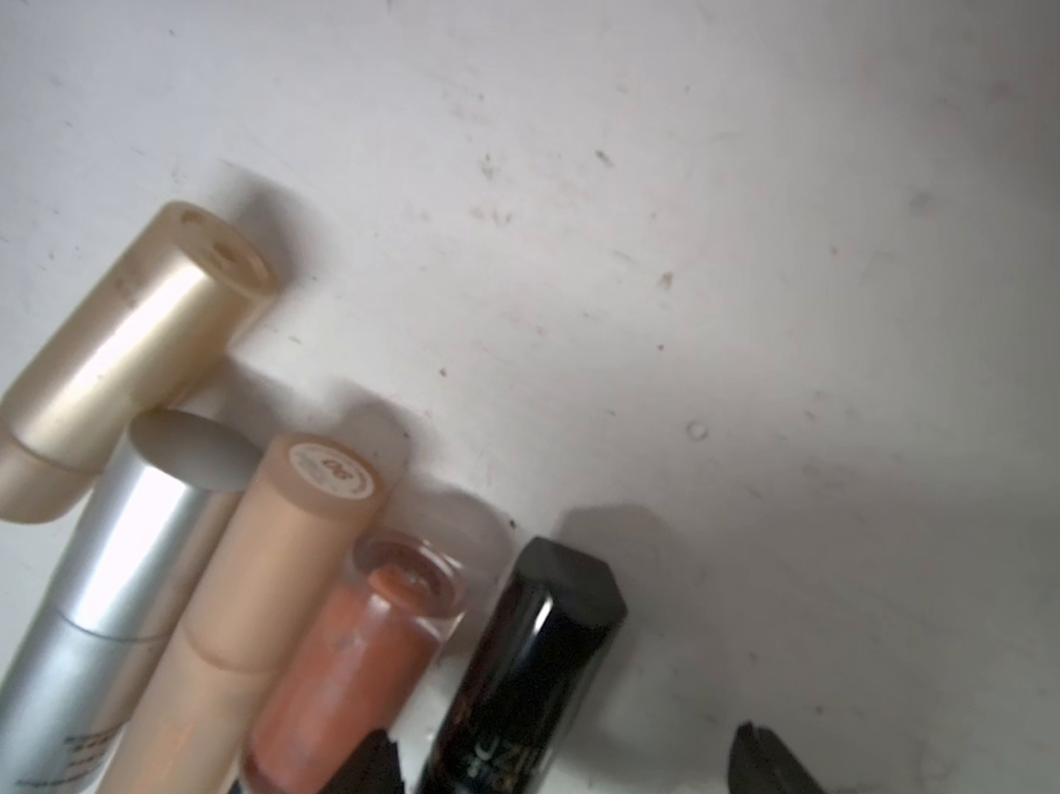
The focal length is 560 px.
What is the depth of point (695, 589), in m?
0.101
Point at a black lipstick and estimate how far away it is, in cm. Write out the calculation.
Pixel: (559, 608)
Endpoints: (442, 726), (543, 773)
Size in pixels = sqrt((543 - 442)^2 + (773 - 726)^2) = 111 px
Actual size ≈ 1.8 cm
Depth = focal length * actual size / size in pixels = 560 * 1.8 / 111 = 9.1 cm
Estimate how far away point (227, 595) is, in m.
0.095
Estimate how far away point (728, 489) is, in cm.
9.8
